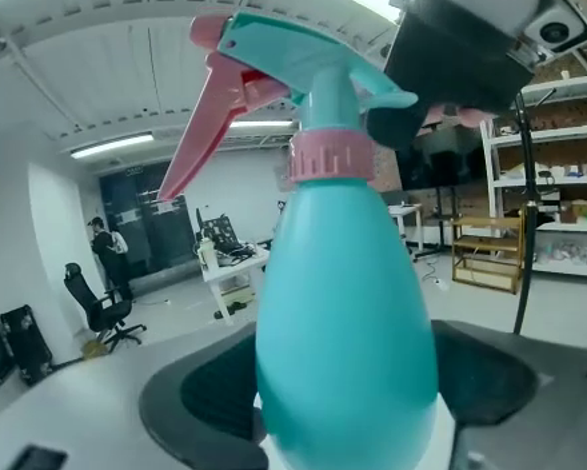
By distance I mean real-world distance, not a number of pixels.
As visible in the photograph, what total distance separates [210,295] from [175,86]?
3061 millimetres

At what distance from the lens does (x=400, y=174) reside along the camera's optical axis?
242.9 centimetres

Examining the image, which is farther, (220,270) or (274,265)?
(220,270)

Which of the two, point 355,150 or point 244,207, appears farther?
point 244,207

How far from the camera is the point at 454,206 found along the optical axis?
1.977 m

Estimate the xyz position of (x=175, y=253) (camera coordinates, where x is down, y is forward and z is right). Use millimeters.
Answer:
(407, 4400, -2644)

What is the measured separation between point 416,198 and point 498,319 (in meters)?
2.056

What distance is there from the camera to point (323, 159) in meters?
0.059

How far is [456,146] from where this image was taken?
5.350ft

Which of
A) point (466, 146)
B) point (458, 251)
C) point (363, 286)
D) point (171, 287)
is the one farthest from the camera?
point (171, 287)

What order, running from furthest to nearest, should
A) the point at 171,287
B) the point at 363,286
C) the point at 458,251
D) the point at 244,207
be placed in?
the point at 244,207
the point at 171,287
the point at 458,251
the point at 363,286

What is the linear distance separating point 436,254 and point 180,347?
3400 millimetres

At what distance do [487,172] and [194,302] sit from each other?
420.2 cm

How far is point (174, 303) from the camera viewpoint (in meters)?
3.196

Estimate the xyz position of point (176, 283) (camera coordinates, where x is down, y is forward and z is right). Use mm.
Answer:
(1033, 4193, -2524)

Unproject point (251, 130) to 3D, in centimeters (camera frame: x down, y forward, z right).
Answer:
(-216.8, 400.7, -95.1)

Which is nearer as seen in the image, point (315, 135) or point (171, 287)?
point (315, 135)

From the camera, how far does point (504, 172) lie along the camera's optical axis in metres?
1.315

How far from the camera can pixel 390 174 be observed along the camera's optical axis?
9.716ft

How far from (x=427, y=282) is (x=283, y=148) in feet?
16.049

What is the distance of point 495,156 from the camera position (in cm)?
133.0

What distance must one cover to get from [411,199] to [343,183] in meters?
3.197

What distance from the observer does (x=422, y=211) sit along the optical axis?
2566 millimetres
